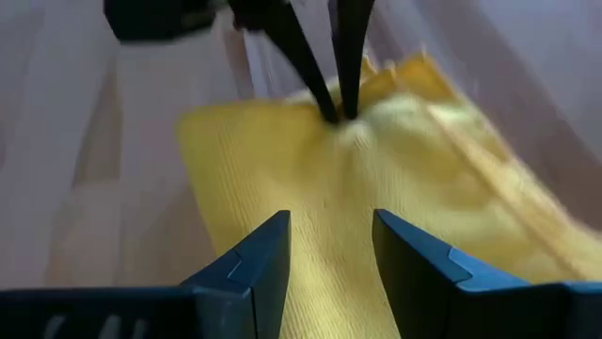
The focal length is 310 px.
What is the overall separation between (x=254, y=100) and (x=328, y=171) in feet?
0.26

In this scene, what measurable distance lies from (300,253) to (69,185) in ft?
0.52

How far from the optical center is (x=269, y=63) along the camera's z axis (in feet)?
0.74

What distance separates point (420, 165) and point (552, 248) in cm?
7.2

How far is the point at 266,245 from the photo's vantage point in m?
0.08

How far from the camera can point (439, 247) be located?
0.08 metres

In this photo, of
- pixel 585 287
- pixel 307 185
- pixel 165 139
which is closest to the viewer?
pixel 585 287

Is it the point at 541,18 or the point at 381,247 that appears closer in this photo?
the point at 381,247

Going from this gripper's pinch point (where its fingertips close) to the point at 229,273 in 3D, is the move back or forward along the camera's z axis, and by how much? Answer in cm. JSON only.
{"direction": "back", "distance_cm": 4.7}

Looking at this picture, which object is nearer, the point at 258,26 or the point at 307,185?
the point at 258,26

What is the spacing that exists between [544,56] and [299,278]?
0.720ft

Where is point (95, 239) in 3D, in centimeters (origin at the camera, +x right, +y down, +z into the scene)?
(-12.3, 4.0, 17.8)

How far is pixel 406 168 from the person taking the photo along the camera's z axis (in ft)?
0.56

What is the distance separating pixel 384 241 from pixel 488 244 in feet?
0.29

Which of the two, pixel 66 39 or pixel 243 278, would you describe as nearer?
pixel 243 278

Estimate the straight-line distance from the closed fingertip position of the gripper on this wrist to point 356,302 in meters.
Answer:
0.06

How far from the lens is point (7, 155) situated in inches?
8.31

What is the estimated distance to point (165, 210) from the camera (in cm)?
18.2

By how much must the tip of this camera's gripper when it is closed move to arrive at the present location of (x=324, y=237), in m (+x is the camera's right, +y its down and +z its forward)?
(-0.001, 0.016, 0.049)

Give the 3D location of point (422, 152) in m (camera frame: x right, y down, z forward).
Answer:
(0.067, -0.011, 0.172)

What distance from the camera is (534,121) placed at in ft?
0.61

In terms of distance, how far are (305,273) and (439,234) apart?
0.232 ft

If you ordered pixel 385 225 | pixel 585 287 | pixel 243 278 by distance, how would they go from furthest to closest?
pixel 385 225 > pixel 243 278 > pixel 585 287

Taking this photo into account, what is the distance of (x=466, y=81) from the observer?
203 millimetres

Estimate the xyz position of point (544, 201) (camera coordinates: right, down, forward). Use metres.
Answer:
(0.124, 0.016, 0.157)

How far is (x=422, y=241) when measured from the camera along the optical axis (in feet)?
0.26

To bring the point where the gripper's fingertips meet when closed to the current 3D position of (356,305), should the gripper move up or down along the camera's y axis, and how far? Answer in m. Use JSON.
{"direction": "down", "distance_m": 0.045}
